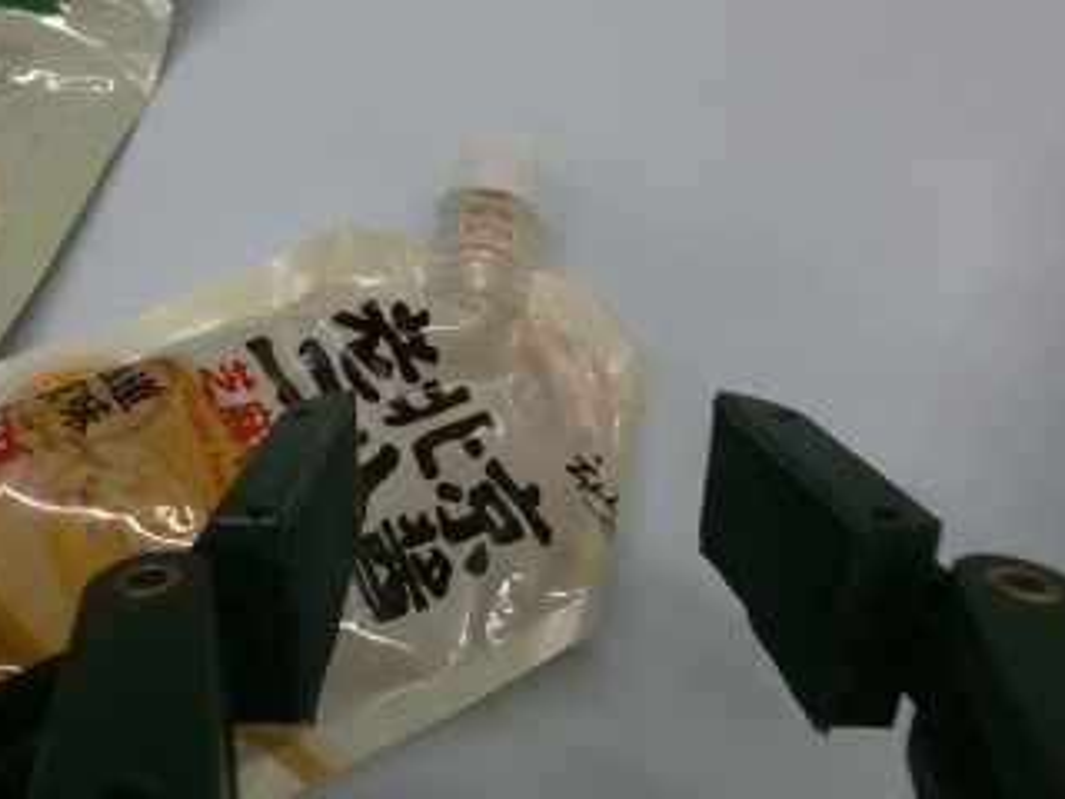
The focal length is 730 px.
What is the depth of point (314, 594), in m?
0.07
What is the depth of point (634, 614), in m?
0.13
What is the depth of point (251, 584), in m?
0.07
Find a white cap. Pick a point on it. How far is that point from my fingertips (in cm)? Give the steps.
Where the fingertips would meet: at (528, 441), depth ≈ 11.2 cm
White cap: at (500, 151), depth ≈ 17.7 cm
Ahead = object depth − fingertip depth = 17.7 − 11.2 = 6.5 cm
Right of the fingertips ≈ -0.1 cm
Down from the fingertips ≈ -6.7 cm
Distance = √(ahead² + right² + down²) = √(6.5² + (-0.1)² + (-6.7)²) = 9.3 cm
